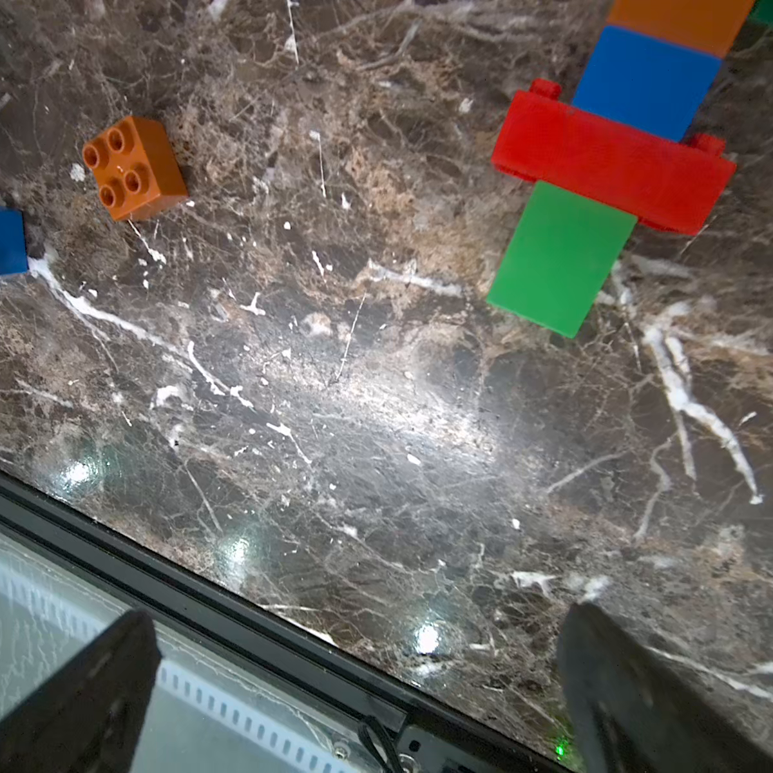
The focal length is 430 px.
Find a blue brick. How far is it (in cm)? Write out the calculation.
Pixel: (647, 78)
Endpoints: (588, 62), (701, 101)
Apparent size = sqrt((701 - 588)^2 + (101 - 62)^2) = 120 px
Actual size ≈ 3.2 cm
Depth = focal length * actual size / apparent size = 430 * 3.2 / 120 = 11.5 cm
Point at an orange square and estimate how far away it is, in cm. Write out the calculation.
Pixel: (127, 156)
Endpoints: (98, 184), (173, 152)
Apparent size = sqrt((173 - 98)^2 + (184 - 152)^2) = 82 px
Actual size ≈ 3.6 cm
Depth = focal length * actual size / apparent size = 430 * 3.6 / 82 = 18.9 cm
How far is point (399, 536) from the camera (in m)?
0.236
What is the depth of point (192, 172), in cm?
20.3
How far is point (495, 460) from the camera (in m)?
0.204
